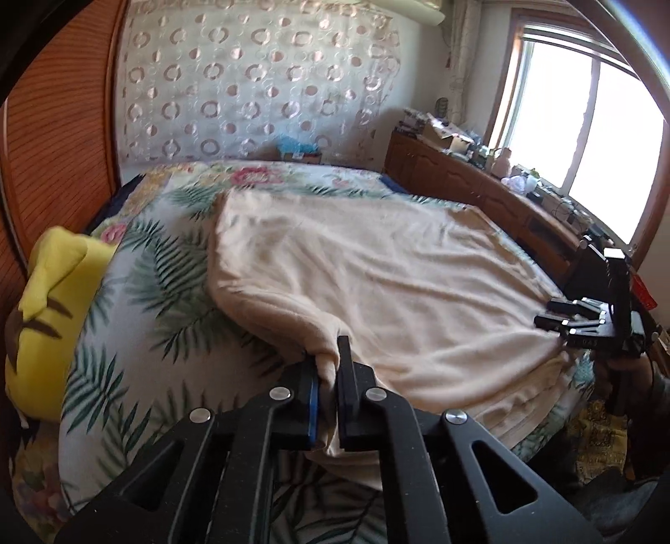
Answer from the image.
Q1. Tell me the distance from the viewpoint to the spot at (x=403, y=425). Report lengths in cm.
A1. 6.2 cm

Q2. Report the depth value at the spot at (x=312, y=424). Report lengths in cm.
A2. 6.8 cm

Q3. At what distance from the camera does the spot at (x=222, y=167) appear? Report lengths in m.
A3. 1.127 m

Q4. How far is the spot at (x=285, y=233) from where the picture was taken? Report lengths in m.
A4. 0.260 m

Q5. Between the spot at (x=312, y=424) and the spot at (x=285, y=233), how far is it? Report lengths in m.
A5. 0.216 m

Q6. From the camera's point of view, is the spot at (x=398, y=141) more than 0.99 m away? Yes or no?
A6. yes

